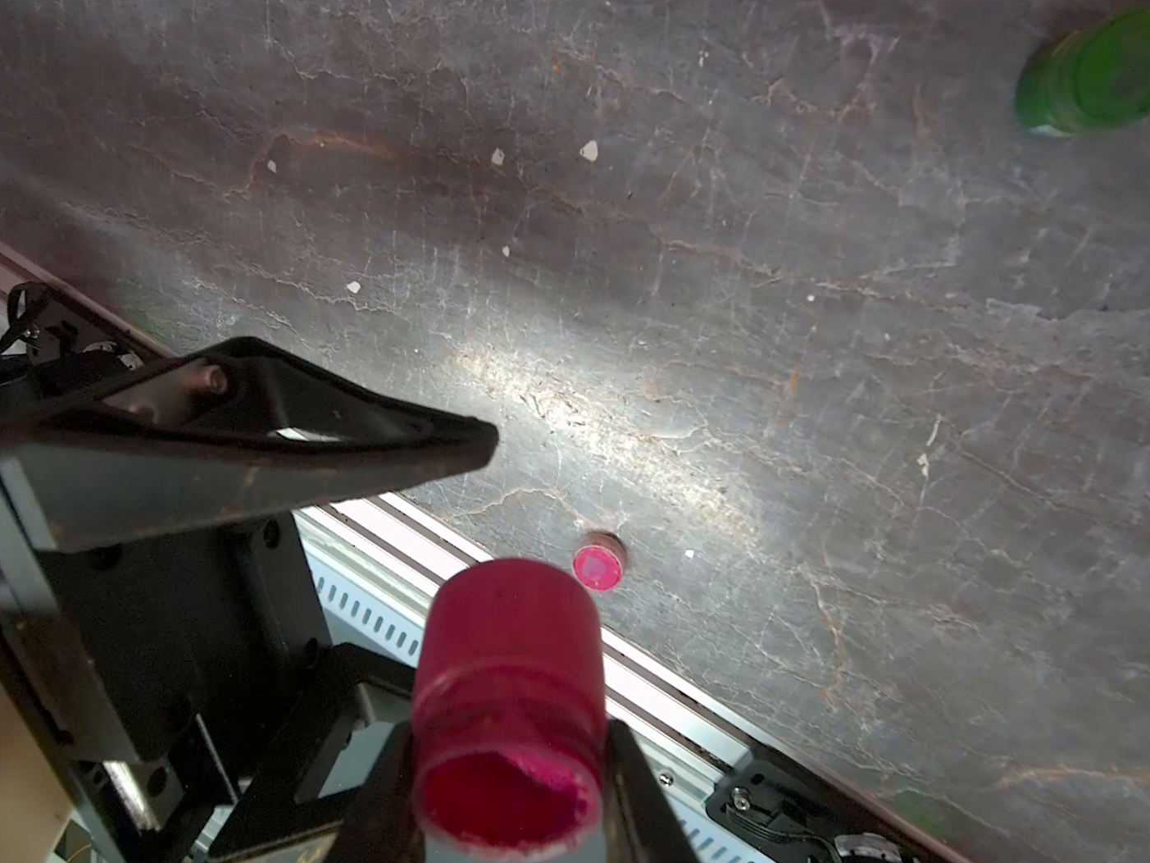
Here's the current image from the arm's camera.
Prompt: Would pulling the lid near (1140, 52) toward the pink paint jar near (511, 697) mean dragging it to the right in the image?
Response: no

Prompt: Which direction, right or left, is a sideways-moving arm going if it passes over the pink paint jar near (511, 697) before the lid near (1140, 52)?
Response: right

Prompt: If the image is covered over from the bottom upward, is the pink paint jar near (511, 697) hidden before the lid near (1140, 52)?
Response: yes

